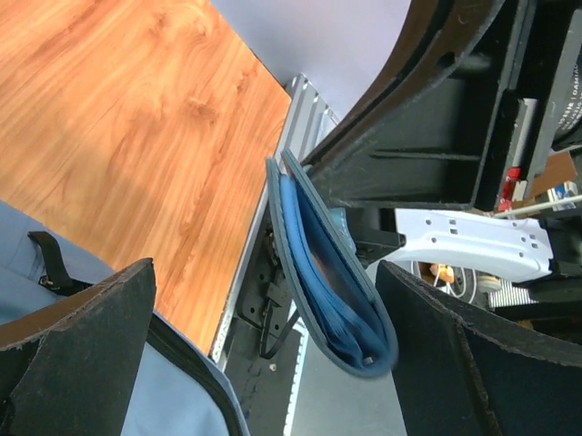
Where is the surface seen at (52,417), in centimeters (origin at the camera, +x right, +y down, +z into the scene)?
(-4.8, 4.0, 7.5)

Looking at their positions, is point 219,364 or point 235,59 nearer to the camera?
point 219,364

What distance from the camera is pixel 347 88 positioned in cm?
64.9

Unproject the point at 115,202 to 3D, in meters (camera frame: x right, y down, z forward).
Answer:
(-0.150, -0.014, 0.325)

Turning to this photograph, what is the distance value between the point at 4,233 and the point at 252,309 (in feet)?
0.824

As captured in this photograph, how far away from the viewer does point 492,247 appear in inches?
15.83

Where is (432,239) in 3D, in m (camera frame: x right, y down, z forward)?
(0.135, 0.021, 0.385)

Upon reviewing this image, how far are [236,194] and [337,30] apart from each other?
0.303 metres

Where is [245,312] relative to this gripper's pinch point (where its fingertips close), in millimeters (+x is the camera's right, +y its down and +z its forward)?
(-36, 78, 249)

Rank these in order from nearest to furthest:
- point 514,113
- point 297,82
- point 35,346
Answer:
point 35,346 → point 514,113 → point 297,82

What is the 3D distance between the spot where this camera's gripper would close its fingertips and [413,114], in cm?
8.9

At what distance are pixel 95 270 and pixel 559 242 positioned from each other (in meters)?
0.448

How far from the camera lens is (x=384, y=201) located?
0.174 m

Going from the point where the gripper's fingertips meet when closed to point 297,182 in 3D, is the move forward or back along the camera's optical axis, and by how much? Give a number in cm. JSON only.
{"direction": "back", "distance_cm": 2.4}

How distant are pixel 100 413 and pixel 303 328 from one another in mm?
388

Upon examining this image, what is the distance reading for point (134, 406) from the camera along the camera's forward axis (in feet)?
0.791

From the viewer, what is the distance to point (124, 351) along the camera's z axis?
11.3 centimetres

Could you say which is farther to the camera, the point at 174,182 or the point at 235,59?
the point at 235,59

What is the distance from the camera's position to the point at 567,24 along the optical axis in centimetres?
15.1

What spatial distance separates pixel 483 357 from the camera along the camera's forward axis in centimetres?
7.8

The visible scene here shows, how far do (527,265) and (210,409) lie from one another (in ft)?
1.115

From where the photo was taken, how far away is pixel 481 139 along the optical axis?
170 mm

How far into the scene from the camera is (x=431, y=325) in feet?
0.333

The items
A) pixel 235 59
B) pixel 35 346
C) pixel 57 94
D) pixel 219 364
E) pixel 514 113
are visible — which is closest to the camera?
pixel 35 346

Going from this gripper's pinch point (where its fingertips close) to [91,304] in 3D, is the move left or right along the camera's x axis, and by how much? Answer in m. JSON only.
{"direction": "left", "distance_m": 0.039}

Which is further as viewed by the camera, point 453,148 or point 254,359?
point 254,359

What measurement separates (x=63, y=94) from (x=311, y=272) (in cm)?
30.0
